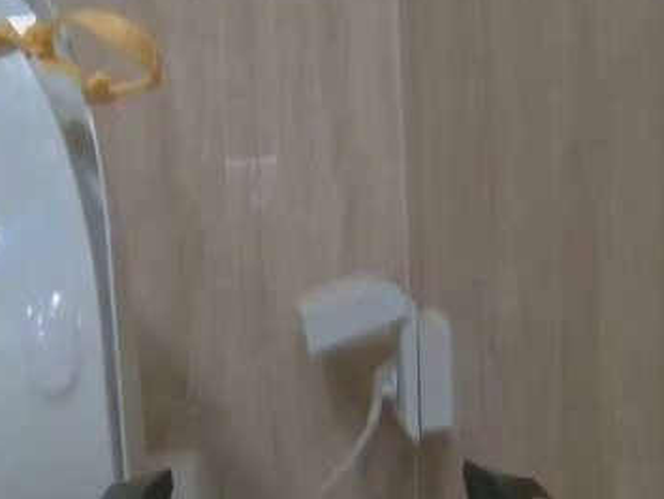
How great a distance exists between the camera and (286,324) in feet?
2.595

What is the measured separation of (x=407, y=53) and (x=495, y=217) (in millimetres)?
296

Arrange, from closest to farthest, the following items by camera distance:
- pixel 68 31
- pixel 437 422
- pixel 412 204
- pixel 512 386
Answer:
pixel 68 31 < pixel 512 386 < pixel 437 422 < pixel 412 204

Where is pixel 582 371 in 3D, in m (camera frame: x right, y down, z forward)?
(0.160, 0.059, 0.396)

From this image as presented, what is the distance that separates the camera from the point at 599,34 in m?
0.371

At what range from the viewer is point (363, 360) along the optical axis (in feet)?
2.631

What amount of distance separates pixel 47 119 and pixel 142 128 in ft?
1.125

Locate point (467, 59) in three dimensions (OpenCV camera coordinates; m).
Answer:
(0.124, -0.130, 0.576)

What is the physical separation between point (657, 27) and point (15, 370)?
0.398 meters

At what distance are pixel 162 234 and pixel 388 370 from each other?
315mm

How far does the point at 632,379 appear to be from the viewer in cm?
34.6

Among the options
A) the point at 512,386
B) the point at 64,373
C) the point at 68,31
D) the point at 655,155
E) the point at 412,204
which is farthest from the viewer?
the point at 412,204

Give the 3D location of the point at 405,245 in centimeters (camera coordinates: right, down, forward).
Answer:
(9.5, -0.3, 79.9)

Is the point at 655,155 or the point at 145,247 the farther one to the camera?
the point at 145,247

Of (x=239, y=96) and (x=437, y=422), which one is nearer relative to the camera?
(x=437, y=422)

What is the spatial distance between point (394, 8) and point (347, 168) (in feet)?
0.536

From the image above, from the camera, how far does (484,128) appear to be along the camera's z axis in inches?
21.29

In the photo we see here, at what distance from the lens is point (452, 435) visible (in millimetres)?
644

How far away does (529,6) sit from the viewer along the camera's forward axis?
0.454 meters

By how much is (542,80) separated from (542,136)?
0.029m

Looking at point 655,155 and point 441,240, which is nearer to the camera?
point 655,155

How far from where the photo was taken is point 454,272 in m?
0.625

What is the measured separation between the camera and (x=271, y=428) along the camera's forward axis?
2.578 ft
